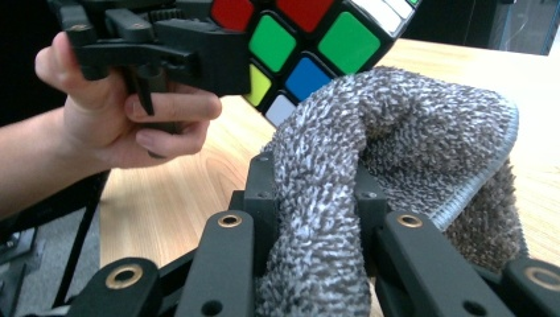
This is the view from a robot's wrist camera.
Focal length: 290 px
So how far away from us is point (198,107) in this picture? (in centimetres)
The depth is 19.7 centimeters.

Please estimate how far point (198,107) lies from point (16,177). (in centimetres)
Roughly 17.5 centimeters.

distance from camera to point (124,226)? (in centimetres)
That's 27.4 centimeters.

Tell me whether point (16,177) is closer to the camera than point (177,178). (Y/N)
Y

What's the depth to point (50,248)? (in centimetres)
Somewhere near 123.8 centimeters.

